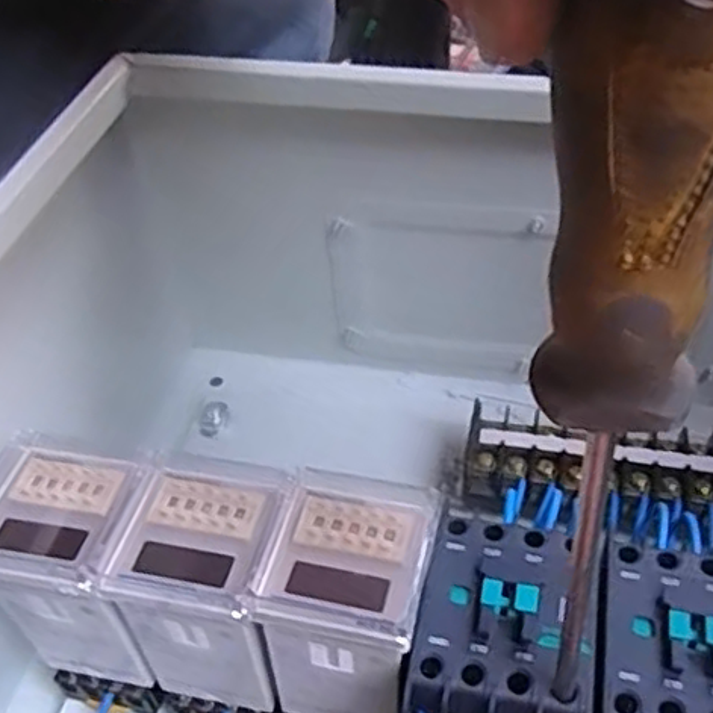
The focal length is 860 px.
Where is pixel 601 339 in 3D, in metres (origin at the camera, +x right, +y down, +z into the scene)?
(0.040, -0.003, 0.137)

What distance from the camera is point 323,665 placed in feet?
0.945

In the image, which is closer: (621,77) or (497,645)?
(621,77)

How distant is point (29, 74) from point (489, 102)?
0.202 metres

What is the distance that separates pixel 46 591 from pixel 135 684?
72 millimetres

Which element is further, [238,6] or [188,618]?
[238,6]

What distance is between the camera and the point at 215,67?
14.60 inches

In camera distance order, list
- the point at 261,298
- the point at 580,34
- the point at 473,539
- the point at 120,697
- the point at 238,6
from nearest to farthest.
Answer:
the point at 580,34
the point at 473,539
the point at 120,697
the point at 238,6
the point at 261,298

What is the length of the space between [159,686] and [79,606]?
0.060 meters

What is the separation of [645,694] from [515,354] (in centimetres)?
24.2

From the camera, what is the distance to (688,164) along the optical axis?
0.111 metres

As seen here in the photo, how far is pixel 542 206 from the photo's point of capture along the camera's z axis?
15.56 inches

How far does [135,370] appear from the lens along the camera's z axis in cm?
49.7

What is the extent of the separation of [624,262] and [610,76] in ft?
0.102

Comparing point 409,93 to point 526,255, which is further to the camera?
point 526,255

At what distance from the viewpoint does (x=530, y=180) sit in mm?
385

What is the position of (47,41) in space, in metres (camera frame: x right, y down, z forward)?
(-0.135, -0.138, 0.381)

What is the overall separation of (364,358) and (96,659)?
0.768 ft

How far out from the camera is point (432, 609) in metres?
0.279

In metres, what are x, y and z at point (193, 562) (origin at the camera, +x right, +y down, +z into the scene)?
(-0.054, 0.068, 0.284)

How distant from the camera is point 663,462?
1.245 feet

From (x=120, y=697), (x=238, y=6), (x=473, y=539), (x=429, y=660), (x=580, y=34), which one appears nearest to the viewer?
(x=580, y=34)

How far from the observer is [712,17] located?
3.69 inches
